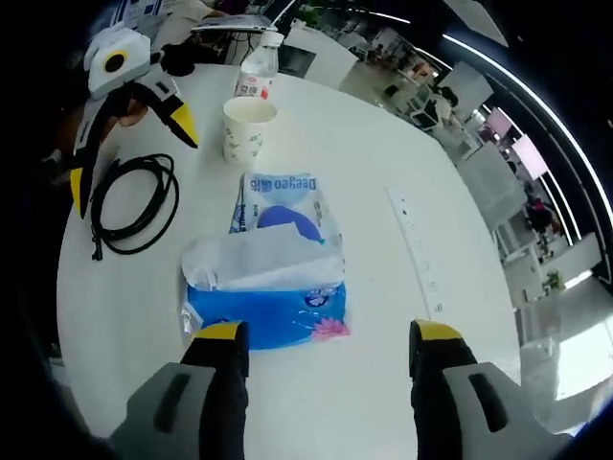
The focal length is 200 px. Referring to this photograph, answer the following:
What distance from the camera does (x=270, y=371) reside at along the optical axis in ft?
0.546

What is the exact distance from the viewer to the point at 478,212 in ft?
2.248

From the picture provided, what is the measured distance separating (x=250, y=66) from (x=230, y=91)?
206mm

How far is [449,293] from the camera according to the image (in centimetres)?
34.7

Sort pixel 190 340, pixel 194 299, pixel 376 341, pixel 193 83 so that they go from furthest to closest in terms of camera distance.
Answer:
1. pixel 193 83
2. pixel 376 341
3. pixel 190 340
4. pixel 194 299

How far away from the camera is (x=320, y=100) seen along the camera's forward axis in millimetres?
478

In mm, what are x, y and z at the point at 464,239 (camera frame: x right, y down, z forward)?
(392, 17, 484)

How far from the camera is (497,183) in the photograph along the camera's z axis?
3.080ft

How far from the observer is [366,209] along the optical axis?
337 millimetres

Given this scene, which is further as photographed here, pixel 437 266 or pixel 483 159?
pixel 483 159

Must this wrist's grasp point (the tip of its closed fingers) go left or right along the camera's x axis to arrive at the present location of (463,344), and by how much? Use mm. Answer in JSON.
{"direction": "right", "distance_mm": 55}

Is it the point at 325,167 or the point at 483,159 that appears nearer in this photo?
the point at 325,167

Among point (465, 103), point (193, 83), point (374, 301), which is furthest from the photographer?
point (465, 103)

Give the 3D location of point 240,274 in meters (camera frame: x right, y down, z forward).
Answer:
(-0.061, 0.030, 0.135)

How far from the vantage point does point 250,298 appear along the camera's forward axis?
0.139 meters

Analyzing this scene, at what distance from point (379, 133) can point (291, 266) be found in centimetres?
52.2

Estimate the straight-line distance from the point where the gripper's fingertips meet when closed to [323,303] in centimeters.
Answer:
3.3

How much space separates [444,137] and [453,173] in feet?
8.895

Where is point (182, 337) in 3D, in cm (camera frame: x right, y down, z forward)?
(-14.0, 10.2, 14.2)

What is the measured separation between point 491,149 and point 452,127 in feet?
7.243

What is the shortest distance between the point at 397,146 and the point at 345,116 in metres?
0.177

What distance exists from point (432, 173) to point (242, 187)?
576 millimetres

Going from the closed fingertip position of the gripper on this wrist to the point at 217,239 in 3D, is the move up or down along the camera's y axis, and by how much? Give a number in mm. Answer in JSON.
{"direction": "up", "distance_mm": 50}

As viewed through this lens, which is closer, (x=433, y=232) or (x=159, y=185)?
(x=159, y=185)

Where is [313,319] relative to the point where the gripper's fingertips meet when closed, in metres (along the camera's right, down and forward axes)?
(-0.021, 0.015, 0.027)

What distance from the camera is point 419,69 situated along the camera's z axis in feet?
10.228

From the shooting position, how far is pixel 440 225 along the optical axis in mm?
440
